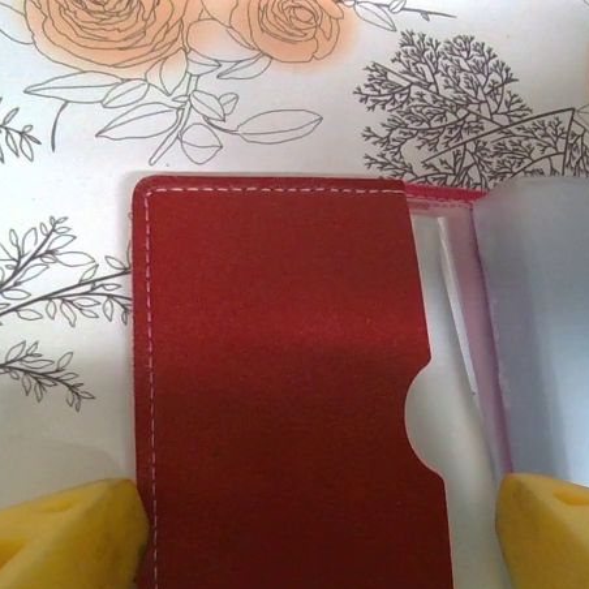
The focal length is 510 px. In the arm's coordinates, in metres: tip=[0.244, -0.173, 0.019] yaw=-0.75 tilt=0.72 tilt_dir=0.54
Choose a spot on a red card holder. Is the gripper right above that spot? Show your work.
Red card holder: pixel (297, 511)
Spot straight below the gripper: (316, 499)
Offset right in the image ≈ -0.004 m
Offset up in the image ≈ -0.002 m
Image right, in the arm's axes = (cos(yaw), sin(yaw)) = (cos(-0.75), sin(-0.75)) = (0.732, -0.682)
Image up, in the arm's axes = (-sin(yaw), cos(yaw)) = (0.682, 0.732)
Move = offset right * image right + offset up * image up = -0.004 * (0.732, -0.682) + (-0.002) * (0.682, 0.732) = (-0.004, 0.001) m
Goal = tip + move = (0.244, -0.173) + (-0.004, 0.001) = (0.240, -0.172) m
Length of the move = sqrt((-0.004)^2 + 0.001^2) = 0.004 m
Lined up (within 0.02 m)? 0.004 < 0.02, so yes
